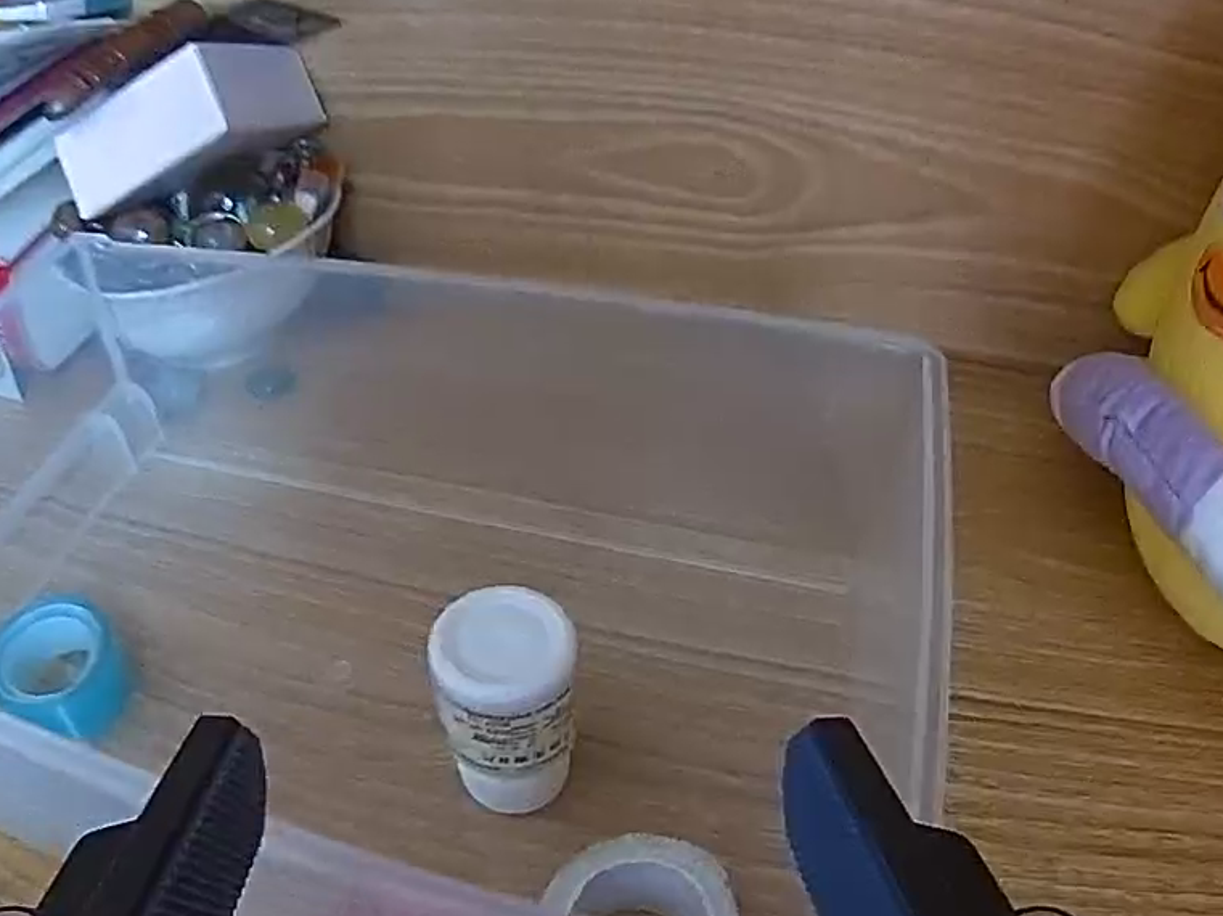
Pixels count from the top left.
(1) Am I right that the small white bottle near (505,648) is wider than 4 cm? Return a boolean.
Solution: false
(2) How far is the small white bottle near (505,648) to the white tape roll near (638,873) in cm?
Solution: about 5.1 cm
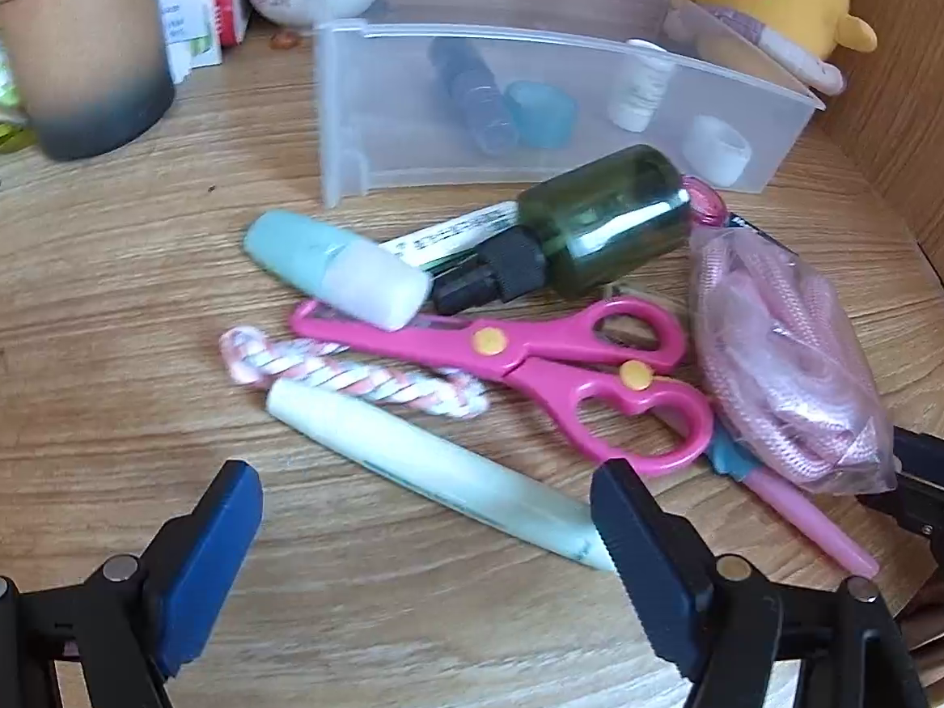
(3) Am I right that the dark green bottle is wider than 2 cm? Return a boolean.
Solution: true
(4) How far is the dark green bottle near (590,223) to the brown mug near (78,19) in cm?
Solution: about 23.0 cm
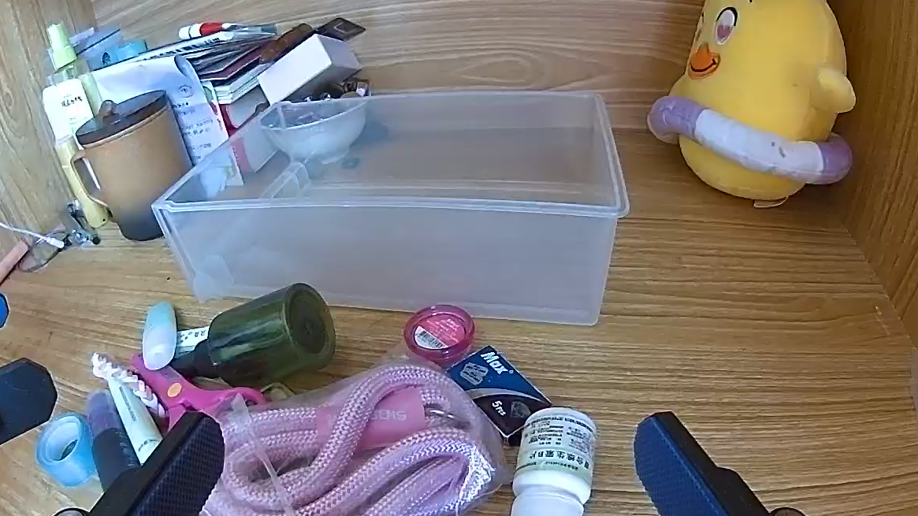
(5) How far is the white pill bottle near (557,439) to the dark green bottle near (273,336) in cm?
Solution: about 12.8 cm
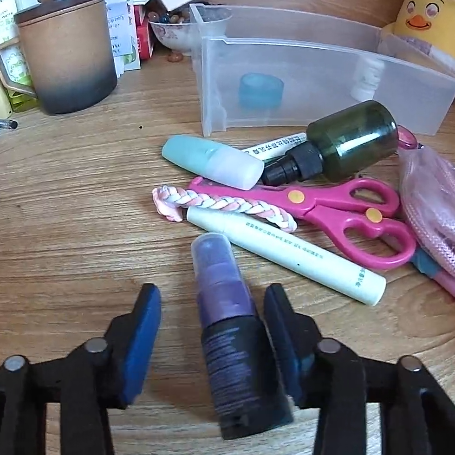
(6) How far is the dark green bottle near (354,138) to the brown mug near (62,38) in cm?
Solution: about 23.8 cm
